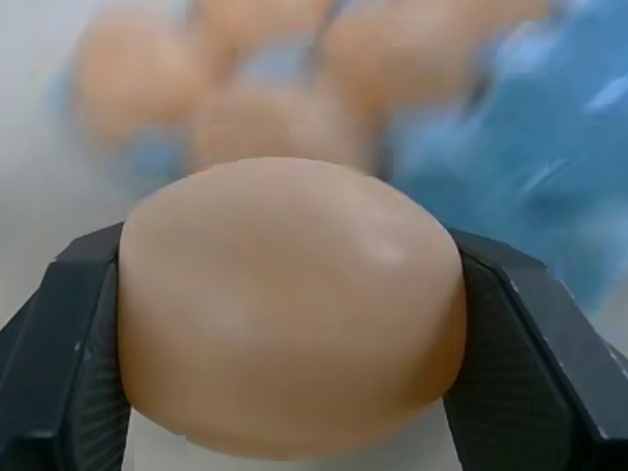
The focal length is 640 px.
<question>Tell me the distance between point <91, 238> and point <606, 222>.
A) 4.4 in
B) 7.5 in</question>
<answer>A) 4.4 in</answer>
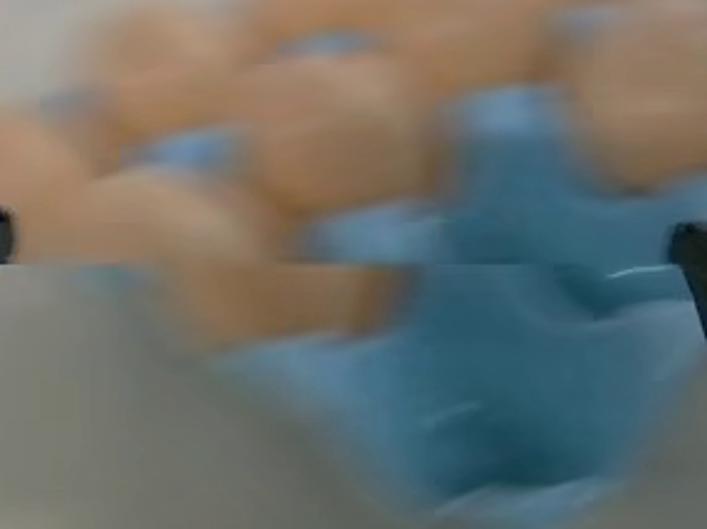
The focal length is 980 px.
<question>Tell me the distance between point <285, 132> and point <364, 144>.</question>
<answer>0.6 in.</answer>
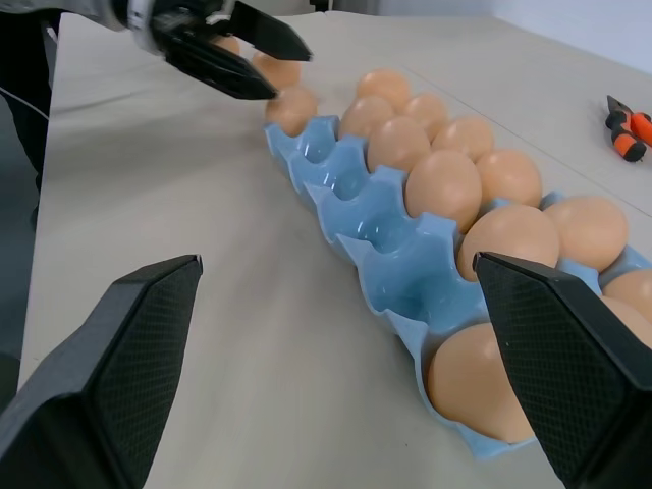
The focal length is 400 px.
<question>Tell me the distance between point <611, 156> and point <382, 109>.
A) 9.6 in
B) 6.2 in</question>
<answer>A) 9.6 in</answer>
